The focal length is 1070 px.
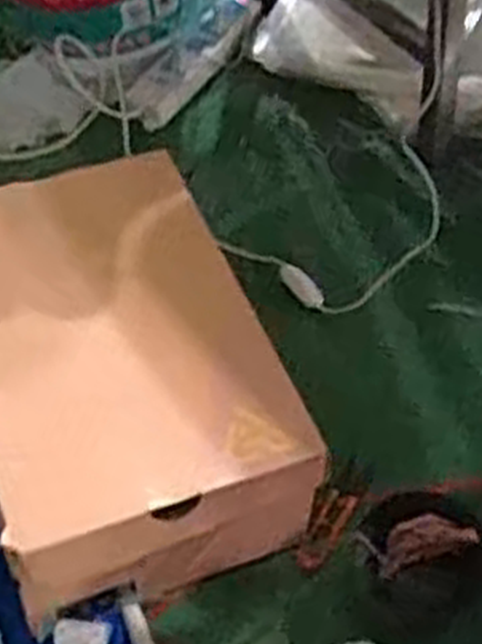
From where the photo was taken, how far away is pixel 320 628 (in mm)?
866

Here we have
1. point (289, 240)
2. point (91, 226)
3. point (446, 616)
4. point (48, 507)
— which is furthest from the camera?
point (289, 240)

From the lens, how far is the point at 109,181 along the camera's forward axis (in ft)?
3.34

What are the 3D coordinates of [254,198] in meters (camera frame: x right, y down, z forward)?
(0.016, -0.141, 1.225)

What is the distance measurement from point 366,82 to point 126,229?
1.487 feet

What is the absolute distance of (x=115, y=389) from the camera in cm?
86.5

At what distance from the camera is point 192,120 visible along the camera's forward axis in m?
1.30

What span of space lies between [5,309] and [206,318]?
0.586 ft

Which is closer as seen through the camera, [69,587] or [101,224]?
[69,587]

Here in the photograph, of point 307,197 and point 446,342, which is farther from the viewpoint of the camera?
point 307,197

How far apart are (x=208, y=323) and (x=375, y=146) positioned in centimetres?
44.6

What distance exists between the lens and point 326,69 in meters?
1.35

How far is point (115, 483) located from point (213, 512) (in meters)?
0.08

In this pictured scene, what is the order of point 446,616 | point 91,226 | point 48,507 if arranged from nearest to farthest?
point 48,507 < point 446,616 < point 91,226

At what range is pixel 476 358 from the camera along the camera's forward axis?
1062 millimetres

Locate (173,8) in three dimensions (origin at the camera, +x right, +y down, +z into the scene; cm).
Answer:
(-8.3, -38.4, 131.2)

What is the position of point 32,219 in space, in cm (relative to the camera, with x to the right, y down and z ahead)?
(-19.1, -9.4, 99.0)

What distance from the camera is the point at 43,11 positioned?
4.145 ft

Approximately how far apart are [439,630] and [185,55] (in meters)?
0.77

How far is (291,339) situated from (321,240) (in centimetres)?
15.0

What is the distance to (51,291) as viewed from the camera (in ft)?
3.17

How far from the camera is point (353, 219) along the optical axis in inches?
47.27
